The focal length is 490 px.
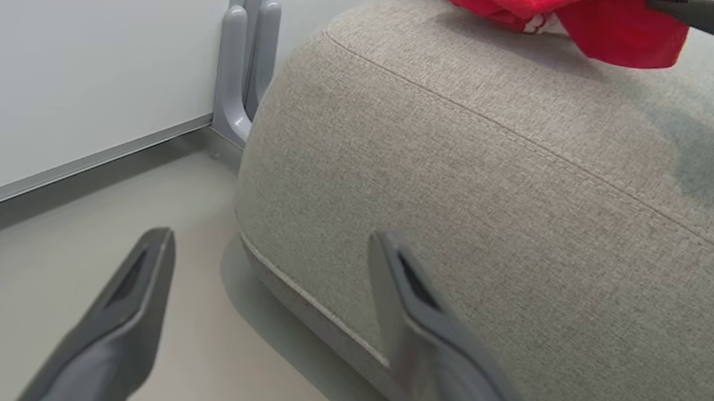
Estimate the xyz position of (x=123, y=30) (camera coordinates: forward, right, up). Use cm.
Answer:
(51.0, -25.9, 19.4)

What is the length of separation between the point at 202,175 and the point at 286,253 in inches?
12.91

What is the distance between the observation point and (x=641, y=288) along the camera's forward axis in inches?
11.85

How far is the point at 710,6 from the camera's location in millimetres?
324

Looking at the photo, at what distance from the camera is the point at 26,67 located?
0.436 m

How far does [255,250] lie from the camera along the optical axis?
1.542 feet

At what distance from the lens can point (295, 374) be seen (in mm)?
510

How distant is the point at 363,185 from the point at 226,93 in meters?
0.407

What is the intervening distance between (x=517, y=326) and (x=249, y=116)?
0.547m

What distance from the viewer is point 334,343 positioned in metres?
0.462

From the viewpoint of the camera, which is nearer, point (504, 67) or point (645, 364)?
point (645, 364)

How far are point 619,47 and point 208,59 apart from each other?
482mm

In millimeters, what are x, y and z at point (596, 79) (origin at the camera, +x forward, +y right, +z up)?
(372, 163, 84)

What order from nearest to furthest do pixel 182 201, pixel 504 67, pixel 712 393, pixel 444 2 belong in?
pixel 712 393
pixel 504 67
pixel 444 2
pixel 182 201

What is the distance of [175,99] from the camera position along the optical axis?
0.638 meters

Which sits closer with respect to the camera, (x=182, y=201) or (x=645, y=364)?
(x=645, y=364)

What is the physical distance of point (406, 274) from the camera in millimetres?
98

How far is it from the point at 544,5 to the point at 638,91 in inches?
3.47

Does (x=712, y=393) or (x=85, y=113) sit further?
(x=85, y=113)

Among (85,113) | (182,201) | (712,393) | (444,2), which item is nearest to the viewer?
(712,393)

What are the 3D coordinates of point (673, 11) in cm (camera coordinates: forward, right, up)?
(33.3, 19.0, 11.5)

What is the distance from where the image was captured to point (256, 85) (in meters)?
0.740
